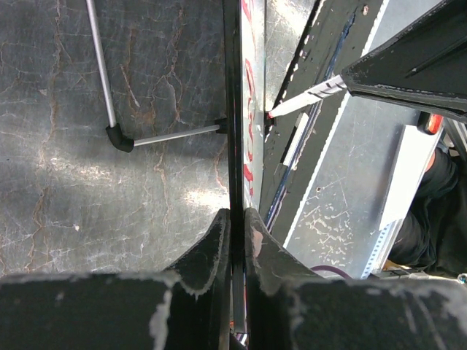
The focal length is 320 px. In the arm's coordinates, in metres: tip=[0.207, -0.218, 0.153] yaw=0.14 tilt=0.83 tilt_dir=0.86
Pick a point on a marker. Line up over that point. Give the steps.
Marker: pixel (333, 85)
Spot straight below the gripper: (125, 149)
Gap right in the picture ≈ 0.098 m
Gap up in the picture ≈ 0.051 m
Picture right, in the arm's axes = (cos(yaw), sin(yaw)) = (cos(0.14), sin(0.14)) = (0.990, 0.140)
Picture up, in the arm's axes = (-sin(yaw), cos(yaw)) = (-0.140, 0.990)
Move = gap right · picture right + gap up · picture up = 0.098 · (0.990, 0.140) + 0.051 · (-0.140, 0.990) = (0.090, 0.064) m
Target = tip + move = (0.207, -0.218) + (0.090, 0.064) = (0.297, -0.154) m
Length of the move = √(0.090² + 0.064²) = 0.110 m
Lined up before the move (within 0.02 m)? 0.110 ≥ 0.02, so no
